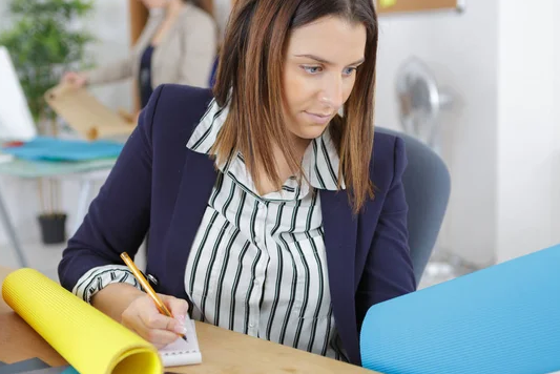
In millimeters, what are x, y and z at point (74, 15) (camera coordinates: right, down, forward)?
(-1433, -1196, 5259)

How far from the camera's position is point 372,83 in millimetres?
1320

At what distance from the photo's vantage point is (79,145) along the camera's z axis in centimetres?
323

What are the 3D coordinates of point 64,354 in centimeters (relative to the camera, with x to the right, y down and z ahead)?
(-26, 20, 91)

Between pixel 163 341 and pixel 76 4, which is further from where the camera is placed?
pixel 76 4

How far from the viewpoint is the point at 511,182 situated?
12.3ft

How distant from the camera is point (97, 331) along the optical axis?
879mm

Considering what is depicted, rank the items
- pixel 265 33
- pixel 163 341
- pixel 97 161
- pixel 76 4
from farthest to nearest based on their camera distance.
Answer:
1. pixel 76 4
2. pixel 97 161
3. pixel 265 33
4. pixel 163 341

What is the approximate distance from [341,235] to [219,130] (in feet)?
0.94

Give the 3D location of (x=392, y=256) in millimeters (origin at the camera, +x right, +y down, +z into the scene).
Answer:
(198, 123, 1345)

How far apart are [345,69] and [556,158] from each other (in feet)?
9.06

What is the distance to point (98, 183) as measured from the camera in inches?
218

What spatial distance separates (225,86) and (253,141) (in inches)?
4.8

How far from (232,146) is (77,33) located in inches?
163

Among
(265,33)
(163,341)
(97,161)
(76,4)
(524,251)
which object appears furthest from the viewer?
(76,4)

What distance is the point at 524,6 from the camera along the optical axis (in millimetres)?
3635

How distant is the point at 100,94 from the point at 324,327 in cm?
455

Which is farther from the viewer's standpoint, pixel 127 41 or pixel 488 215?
pixel 127 41

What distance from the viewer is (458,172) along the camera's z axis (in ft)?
13.1

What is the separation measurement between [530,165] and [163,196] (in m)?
2.80

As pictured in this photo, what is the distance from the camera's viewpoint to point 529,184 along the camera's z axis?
3.75 m

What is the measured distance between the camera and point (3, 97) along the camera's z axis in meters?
3.10

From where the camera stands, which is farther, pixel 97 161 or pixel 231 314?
pixel 97 161
